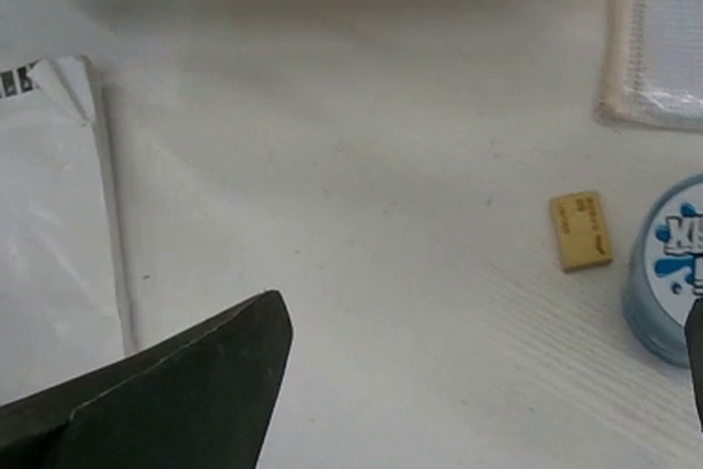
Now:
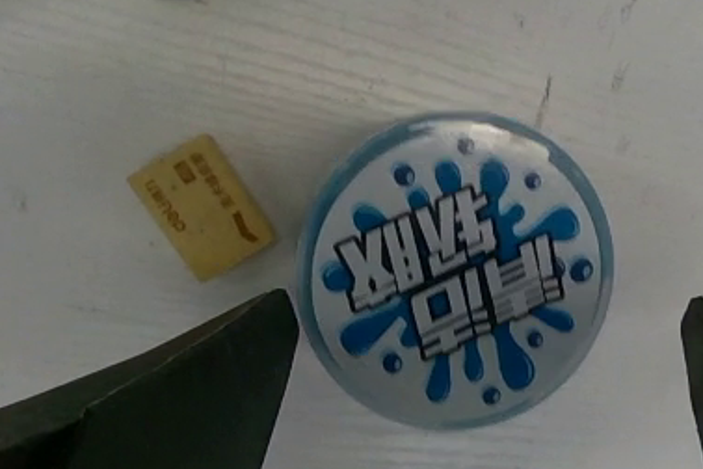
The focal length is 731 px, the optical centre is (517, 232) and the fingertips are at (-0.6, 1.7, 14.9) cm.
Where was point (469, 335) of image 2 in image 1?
out of view
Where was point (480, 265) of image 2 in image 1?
out of view
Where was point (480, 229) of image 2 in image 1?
out of view
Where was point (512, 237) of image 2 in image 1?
out of view
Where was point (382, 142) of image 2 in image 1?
out of view
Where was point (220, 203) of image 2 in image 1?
[591, 227]
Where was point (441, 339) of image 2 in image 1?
out of view
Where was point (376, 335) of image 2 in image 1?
[672, 270]
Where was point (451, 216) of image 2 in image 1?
out of view
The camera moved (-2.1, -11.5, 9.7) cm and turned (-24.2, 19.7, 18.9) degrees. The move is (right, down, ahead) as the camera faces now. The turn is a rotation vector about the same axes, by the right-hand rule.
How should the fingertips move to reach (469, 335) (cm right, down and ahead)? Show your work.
Match in image 1: out of view, so can't triangulate
Depth ≈ 14.5 cm
Right of the camera = (x − centre x) × depth / focal length = (469 − 517) × 14.5 / 731 = -1.0 cm
Down from the camera = (y − centre y) × depth / focal length = (335 − 232) × 14.5 / 731 = 2.0 cm
From the fingertips = (right, down, depth) − fingertips = (-1.0, 2.0, 14.5) − (-0.6, 1.7, 14.9) = (-0.4, 0.3, -0.4) cm
If I closed now, would that point be between the fingertips? yes
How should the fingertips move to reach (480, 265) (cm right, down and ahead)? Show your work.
Match in image 1: out of view, so can't triangulate
Depth ≈ 14.4 cm
Right of the camera = (x − centre x) × depth / focal length = (480 − 517) × 14.4 / 731 = -0.7 cm
Down from the camera = (y − centre y) × depth / focal length = (265 − 232) × 14.4 / 731 = 0.7 cm
From the fingertips = (right, down, depth) − fingertips = (-0.7, 0.7, 14.4) − (-0.6, 1.7, 14.9) = (-0.1, -1.0, -0.5) cm
If I closed now, would that point be between the fingertips? maybe
